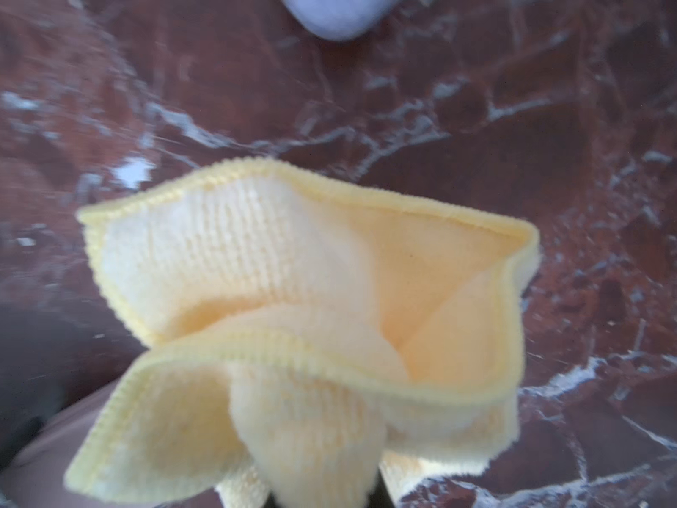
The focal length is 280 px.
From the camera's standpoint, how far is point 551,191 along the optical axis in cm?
16.4

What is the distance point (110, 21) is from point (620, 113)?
0.270m

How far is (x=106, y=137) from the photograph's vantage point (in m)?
0.152

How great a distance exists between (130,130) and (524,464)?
31.6 centimetres

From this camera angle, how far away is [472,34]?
147 mm

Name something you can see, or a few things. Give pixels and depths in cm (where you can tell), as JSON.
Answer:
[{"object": "bunched yellow cloth", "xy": [303, 317]}, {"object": "case", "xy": [56, 434], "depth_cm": 15.4}]

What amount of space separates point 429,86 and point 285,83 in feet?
0.247

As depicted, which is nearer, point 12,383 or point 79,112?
point 79,112

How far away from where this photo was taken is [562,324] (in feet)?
0.591

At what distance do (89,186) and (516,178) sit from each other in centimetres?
24.0

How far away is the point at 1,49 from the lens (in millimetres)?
142

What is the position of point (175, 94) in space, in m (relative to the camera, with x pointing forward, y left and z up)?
(0.148, 0.087, 0.079)

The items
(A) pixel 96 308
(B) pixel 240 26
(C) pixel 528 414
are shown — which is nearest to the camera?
(B) pixel 240 26

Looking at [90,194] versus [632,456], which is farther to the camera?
[632,456]

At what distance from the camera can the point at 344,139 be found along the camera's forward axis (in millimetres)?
155

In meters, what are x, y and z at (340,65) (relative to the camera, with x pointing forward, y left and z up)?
(0.148, -0.001, 0.091)

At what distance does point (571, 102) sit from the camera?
15.5 cm

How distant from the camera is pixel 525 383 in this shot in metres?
0.188
